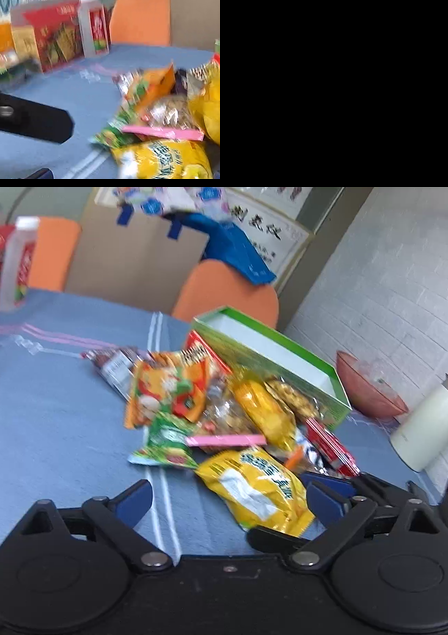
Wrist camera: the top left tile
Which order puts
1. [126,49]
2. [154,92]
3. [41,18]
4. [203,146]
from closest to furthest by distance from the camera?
1. [203,146]
2. [154,92]
3. [41,18]
4. [126,49]

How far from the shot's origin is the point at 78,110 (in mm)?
363

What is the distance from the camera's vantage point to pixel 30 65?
1.851 ft

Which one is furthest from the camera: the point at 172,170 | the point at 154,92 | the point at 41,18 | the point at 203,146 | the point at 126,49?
the point at 126,49

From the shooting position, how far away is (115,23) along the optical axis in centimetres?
115.1

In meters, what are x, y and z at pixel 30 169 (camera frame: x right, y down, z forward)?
(-0.088, 0.084, 0.251)

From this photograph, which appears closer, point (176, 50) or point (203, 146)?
point (203, 146)

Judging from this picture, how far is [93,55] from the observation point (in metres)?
0.595

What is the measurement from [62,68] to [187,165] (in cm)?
44.7

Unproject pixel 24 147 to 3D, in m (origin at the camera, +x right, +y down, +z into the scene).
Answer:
(-0.107, 0.070, 0.292)

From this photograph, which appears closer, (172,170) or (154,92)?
(172,170)

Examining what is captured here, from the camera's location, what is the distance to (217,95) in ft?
0.674

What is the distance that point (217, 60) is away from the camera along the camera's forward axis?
1.124 feet

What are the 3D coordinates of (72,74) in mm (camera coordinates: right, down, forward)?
(-79, -32, 522)

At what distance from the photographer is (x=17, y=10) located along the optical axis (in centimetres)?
53.9

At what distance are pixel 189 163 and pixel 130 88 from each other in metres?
0.142

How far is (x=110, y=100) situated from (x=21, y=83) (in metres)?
0.237

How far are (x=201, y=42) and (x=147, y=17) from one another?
0.906 feet

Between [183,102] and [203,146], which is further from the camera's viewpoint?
[183,102]

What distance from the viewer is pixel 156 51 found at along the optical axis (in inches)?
23.20

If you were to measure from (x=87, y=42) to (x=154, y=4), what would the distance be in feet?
1.802

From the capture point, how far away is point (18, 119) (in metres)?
0.099

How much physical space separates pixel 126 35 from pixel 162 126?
3.060ft
